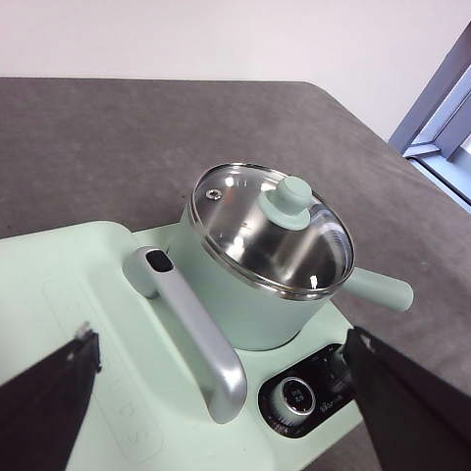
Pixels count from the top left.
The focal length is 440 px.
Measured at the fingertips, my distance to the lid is 25.6 centimetres.
